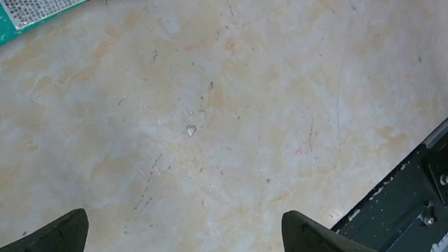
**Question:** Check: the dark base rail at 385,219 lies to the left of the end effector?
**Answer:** no

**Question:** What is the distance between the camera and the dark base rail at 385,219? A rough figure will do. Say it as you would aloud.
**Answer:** thirty-seven centimetres

